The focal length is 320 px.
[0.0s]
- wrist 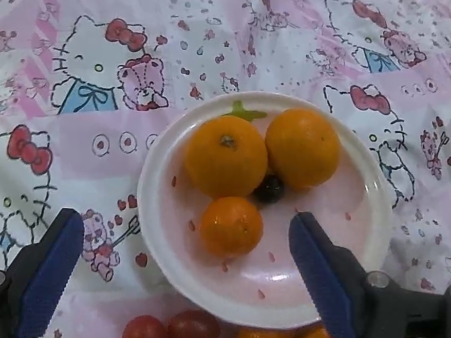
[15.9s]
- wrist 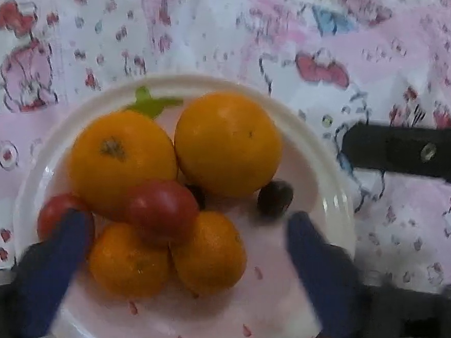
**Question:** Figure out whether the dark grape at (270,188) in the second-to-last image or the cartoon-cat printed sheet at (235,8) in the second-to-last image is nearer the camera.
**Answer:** dark grape

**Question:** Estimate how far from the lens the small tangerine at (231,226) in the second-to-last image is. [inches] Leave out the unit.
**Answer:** 7.7

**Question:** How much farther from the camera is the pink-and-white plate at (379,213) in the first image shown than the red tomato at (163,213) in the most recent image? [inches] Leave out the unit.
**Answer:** 3.0

